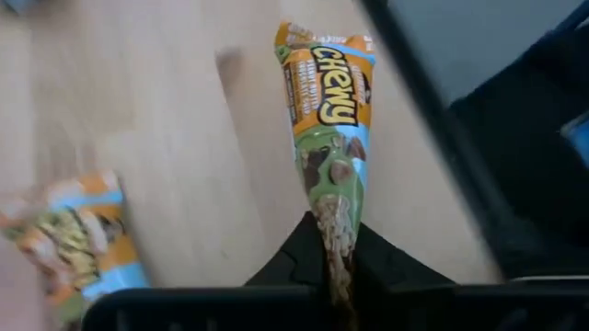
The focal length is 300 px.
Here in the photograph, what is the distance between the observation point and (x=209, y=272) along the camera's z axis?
0.104 m

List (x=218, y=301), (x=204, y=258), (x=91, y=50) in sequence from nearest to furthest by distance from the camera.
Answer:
1. (x=218, y=301)
2. (x=204, y=258)
3. (x=91, y=50)

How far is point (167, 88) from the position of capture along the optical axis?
124 mm

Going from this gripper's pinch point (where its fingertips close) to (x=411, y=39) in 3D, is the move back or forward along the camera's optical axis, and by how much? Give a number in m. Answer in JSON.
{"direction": "forward", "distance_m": 0.030}

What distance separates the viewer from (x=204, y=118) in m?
0.120

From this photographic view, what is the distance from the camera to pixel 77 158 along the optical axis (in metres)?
0.115

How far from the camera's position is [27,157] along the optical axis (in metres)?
0.113

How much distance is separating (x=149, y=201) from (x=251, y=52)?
75 mm

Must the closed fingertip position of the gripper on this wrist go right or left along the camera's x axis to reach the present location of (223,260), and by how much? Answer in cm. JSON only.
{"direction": "left", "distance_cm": 3.6}

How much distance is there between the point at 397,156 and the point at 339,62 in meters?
0.053

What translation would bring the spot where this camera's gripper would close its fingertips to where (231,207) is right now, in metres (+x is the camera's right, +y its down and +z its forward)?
(-0.034, -0.005, 0.001)

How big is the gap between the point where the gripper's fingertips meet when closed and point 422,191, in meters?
0.040

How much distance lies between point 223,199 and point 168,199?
21 mm

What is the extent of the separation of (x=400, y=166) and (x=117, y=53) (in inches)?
5.08

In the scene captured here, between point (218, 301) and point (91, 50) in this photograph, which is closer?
point (218, 301)

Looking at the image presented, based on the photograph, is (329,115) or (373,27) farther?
(373,27)

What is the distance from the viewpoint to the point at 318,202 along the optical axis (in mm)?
73

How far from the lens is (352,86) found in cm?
7.9

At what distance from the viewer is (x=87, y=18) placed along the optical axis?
5.29 inches

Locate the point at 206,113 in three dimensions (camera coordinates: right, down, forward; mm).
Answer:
(-37, -22, 121)

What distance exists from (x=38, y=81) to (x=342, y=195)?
0.136 m

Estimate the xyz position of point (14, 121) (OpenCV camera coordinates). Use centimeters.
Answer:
(-11.2, -1.9, 11.7)

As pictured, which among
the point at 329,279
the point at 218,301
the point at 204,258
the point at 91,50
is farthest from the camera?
the point at 91,50

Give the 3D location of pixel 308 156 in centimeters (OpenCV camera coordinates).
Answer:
(0.3, -0.3, 7.4)

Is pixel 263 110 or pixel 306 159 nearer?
pixel 306 159

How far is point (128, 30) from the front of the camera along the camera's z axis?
0.434 feet
